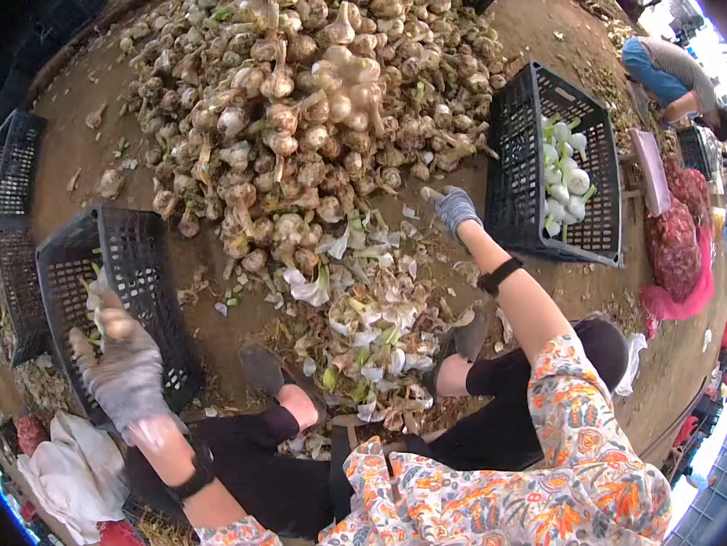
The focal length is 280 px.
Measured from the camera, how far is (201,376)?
58.0cm

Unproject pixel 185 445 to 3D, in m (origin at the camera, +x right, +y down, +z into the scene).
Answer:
(-0.175, 0.167, 0.191)

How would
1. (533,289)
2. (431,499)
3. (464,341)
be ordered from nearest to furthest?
1. (431,499)
2. (533,289)
3. (464,341)

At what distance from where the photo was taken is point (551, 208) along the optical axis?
56.8 centimetres

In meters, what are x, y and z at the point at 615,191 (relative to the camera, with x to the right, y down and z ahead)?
(0.626, -0.208, 0.456)

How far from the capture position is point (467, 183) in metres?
0.623

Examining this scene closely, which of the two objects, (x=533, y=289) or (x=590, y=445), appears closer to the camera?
(x=590, y=445)

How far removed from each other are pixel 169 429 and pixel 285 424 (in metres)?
0.475

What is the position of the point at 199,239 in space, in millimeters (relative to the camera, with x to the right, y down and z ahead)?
(-380, -79, 565)

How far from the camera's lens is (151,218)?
49.5 cm

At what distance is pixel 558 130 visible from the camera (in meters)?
0.563

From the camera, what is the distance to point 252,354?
0.563 meters

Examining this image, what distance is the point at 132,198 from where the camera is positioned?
1.730ft

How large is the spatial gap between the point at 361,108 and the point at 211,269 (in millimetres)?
465

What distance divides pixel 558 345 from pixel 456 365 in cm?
35.4

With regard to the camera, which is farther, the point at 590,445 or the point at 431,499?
the point at 431,499

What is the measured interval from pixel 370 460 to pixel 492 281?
294 mm

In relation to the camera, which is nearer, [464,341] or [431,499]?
[431,499]

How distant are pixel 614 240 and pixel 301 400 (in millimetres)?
826

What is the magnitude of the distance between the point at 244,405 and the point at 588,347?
0.726 metres

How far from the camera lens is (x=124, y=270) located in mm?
379

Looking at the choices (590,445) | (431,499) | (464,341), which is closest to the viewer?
(590,445)

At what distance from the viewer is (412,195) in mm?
619
